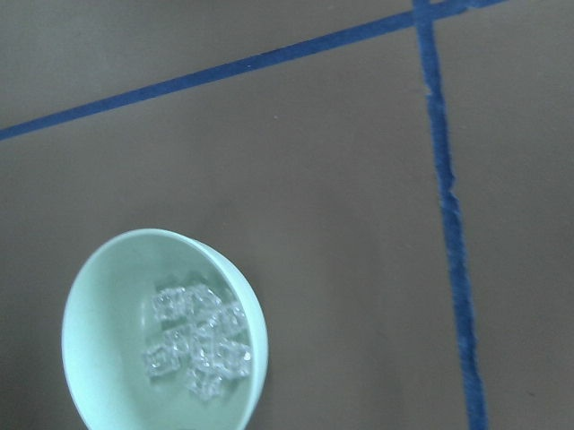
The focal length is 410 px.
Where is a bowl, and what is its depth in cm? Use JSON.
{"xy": [110, 324], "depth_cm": 28.2}
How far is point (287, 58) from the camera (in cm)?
27.5
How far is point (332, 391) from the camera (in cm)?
25.5
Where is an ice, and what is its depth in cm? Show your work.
Position in the image: (160, 362)
Edge pixels: (156, 347), (165, 373)
Apparent size = √((165 - 156)² + (373 - 347)²) = 28 px
Physical size ≈ 1.9 cm
Depth = focal length × physical size / apparent size = 410 × 1.9 / 28 = 27.8 cm
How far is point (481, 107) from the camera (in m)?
0.230
